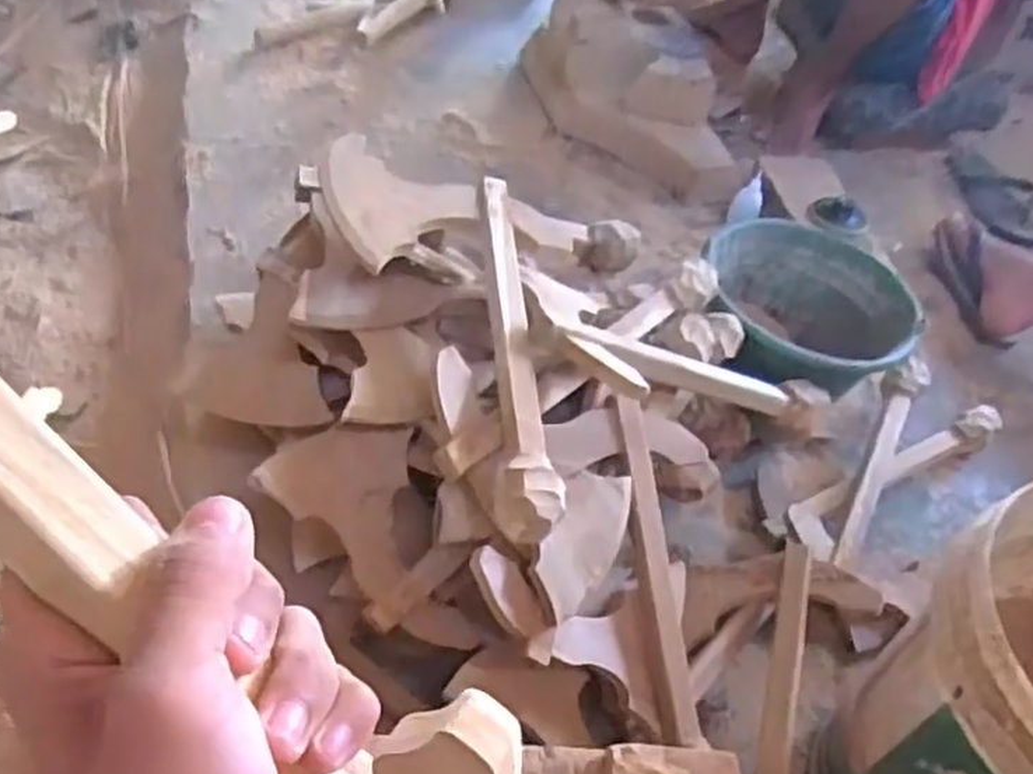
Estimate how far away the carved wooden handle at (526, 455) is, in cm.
75.9
